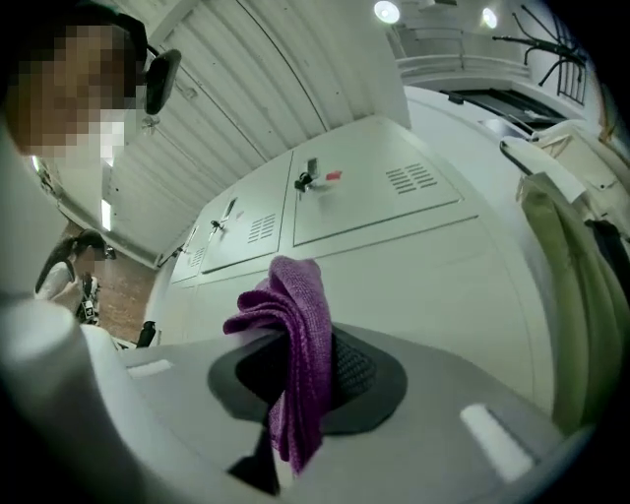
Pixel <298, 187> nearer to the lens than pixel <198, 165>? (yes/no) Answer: yes
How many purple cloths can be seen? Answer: Just one
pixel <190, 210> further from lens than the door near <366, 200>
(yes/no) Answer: yes
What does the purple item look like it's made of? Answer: Soft woven fabric
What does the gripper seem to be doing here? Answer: It seems to be holding a folded purple cloth in front of some lockers.
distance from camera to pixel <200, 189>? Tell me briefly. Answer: The camera is separated from pixel <200, 189> by 1.71 metres.
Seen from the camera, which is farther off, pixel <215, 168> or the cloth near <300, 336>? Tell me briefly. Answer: Of pixel <215, 168> and the cloth near <300, 336>, the more distant from the viewpoint is pixel <215, 168>.
